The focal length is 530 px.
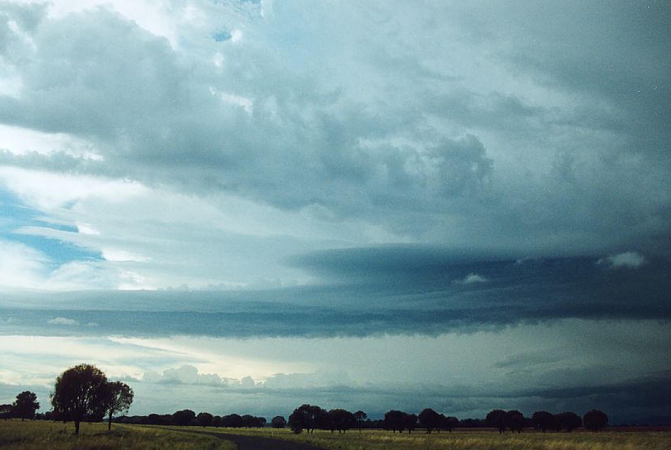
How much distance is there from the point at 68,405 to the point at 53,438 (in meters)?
26.7

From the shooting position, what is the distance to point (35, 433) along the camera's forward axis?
184ft

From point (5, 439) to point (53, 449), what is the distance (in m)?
6.76

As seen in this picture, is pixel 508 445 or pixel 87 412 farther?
pixel 87 412

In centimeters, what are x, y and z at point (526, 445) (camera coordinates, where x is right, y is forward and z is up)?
(1845, 5178, -2128)

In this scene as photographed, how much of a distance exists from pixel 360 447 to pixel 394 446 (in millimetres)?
4181

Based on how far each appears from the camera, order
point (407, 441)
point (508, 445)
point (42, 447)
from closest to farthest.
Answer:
point (42, 447), point (508, 445), point (407, 441)

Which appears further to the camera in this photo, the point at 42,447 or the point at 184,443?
the point at 184,443

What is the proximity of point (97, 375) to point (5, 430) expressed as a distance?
2329 centimetres

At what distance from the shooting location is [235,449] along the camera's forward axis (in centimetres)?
5026

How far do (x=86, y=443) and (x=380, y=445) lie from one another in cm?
3065

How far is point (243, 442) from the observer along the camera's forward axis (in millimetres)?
68056

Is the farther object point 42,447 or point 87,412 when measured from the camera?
point 87,412

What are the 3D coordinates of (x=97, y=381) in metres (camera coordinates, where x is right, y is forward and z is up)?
(-34.62, 77.68, -22.65)

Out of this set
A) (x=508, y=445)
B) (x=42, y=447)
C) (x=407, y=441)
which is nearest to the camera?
(x=42, y=447)

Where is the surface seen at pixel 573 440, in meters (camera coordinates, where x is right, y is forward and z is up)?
(26.99, 60.84, -24.44)

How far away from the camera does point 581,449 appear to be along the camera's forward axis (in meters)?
42.6

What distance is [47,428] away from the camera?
249 feet

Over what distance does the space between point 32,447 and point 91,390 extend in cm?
4472

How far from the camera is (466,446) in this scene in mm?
54454

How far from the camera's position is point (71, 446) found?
39684 mm

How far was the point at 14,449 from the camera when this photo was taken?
32.9 meters

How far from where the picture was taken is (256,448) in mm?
52399
